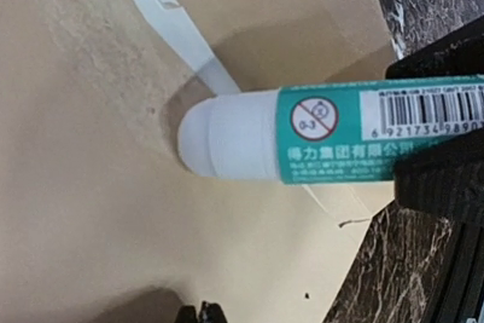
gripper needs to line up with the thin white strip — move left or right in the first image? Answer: left
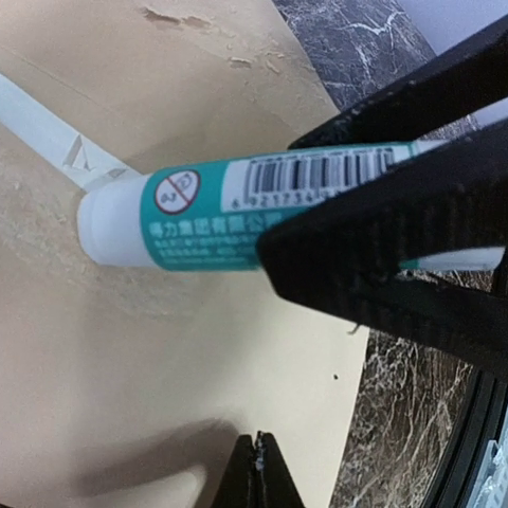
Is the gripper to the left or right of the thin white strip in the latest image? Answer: right
